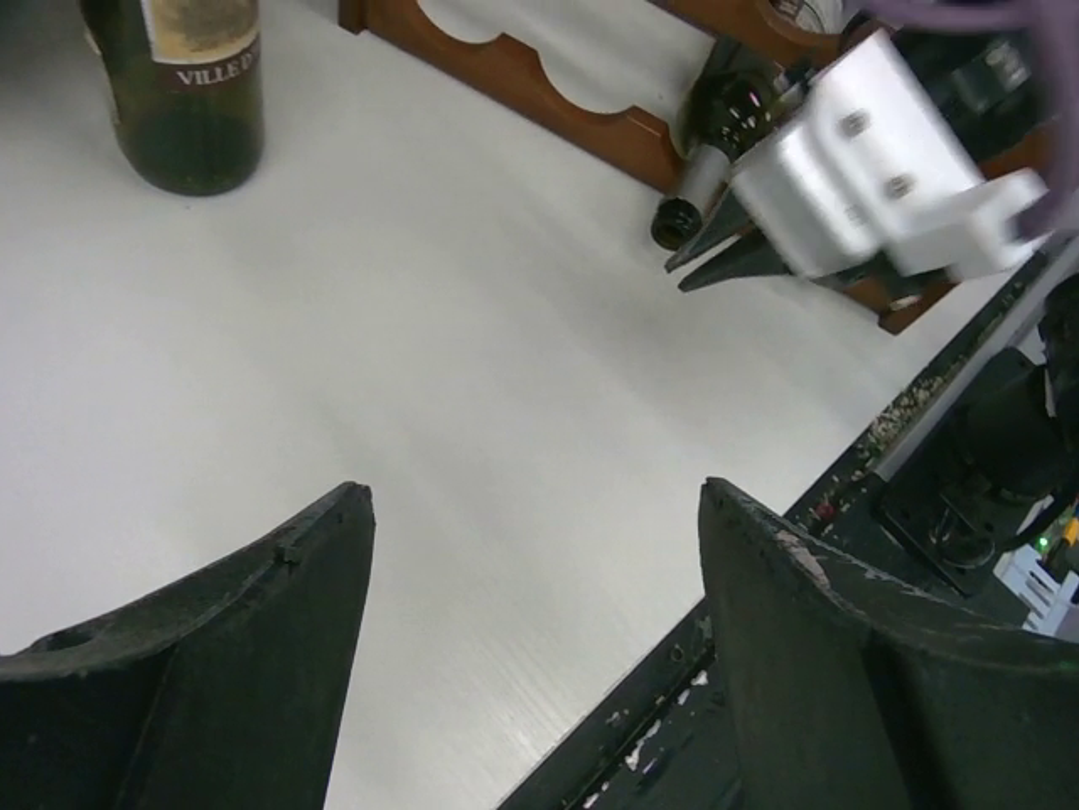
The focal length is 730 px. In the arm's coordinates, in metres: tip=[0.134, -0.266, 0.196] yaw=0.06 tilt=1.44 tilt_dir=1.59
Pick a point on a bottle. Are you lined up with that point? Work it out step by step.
Bottle: pixel (177, 46)
Going straight down, the gripper lands at: (417, 682)
Error right in the image ≈ -0.134 m
Error up in the image ≈ 0.232 m
Image right, in the arm's axes = (cos(yaw), sin(yaw)) = (cos(0.06), sin(0.06)) = (0.998, 0.060)
Image up, in the arm's axes = (-sin(yaw), cos(yaw)) = (-0.060, 0.998)
Move = error right · image right + error up · image up = -0.134 · (0.998, 0.060) + 0.232 · (-0.060, 0.998) = (-0.148, 0.223) m
Goal = tip + move = (0.134, -0.266) + (-0.148, 0.223) = (-0.014, -0.043) m
Length of the move = √((-0.148)² + 0.223²) = 0.268 m
Lined up (within 0.02 m)? 0.268 ≥ 0.02, so no
